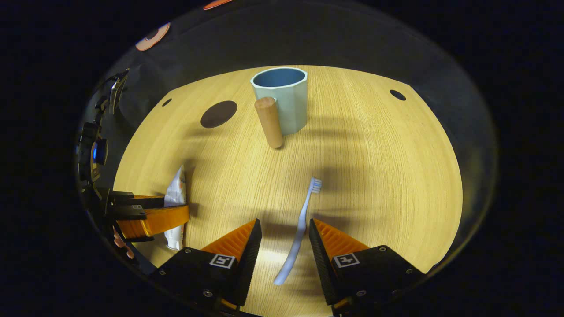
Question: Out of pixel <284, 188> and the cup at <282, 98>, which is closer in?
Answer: Going with the cup at <282, 98>.

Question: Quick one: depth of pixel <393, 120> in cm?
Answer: The camera is 23 cm from pixel <393, 120>.

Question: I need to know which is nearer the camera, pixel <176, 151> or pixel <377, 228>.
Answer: Pixel <377, 228> is nearer the lens.

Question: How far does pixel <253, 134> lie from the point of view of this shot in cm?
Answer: Close to 24 cm.

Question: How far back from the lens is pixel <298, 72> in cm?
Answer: It's 16 cm away.

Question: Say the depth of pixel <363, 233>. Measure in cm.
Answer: It's 15 cm away.

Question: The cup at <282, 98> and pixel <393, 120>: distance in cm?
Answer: Straight line: 26 cm.

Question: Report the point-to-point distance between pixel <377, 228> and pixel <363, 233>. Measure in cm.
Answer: My estimate is 2 cm.

